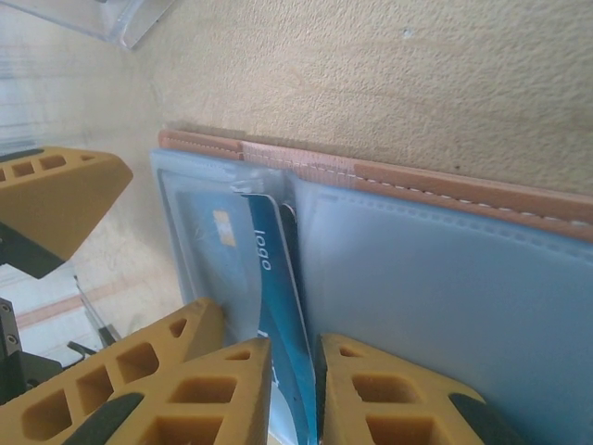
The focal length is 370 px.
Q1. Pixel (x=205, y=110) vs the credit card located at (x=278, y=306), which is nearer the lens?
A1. the credit card located at (x=278, y=306)

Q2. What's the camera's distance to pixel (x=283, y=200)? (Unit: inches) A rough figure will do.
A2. around 4 inches

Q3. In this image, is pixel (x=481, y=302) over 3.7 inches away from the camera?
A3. no

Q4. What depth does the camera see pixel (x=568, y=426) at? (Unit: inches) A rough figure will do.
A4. around 2 inches

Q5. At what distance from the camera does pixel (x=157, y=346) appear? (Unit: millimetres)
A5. around 107 millimetres

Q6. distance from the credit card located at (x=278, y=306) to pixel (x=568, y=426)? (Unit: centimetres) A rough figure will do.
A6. around 6 centimetres

